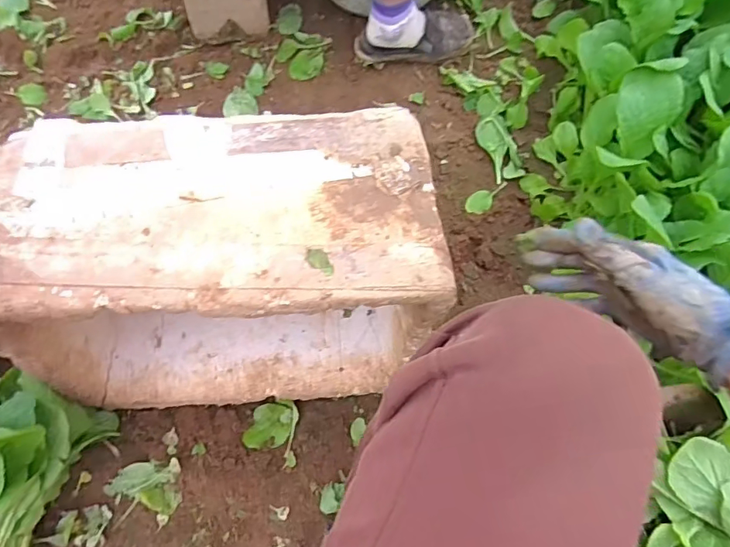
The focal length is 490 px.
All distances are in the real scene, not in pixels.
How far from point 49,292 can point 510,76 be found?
0.90 metres

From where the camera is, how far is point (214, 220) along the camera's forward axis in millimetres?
434

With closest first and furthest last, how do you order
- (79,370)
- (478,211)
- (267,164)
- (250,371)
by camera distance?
(267,164) → (79,370) → (250,371) → (478,211)

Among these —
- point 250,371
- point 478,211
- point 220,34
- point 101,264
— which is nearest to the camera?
point 101,264

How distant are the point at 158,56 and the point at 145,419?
0.72 meters

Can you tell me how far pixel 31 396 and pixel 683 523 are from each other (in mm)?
756

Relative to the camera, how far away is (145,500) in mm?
617

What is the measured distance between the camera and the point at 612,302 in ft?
1.45

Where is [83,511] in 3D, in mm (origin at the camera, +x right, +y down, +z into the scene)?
(-367, 310, 602)

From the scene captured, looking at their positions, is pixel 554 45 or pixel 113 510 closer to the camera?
pixel 113 510

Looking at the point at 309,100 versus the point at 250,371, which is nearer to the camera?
the point at 250,371

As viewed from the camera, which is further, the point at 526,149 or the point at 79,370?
the point at 526,149

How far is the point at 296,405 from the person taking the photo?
2.213 feet

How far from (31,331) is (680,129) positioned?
0.90 meters

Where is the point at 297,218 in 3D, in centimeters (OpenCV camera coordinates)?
(-6.3, -5.1, 44.4)

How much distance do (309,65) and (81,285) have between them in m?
0.71

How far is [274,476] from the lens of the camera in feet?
2.11

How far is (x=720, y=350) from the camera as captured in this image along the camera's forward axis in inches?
13.92

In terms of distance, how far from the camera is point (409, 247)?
44.0cm

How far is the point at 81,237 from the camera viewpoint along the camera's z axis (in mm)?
413

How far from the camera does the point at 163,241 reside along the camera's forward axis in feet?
1.38

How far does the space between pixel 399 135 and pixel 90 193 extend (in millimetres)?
307

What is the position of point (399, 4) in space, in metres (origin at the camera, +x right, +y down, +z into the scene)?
(0.059, -0.480, 0.876)
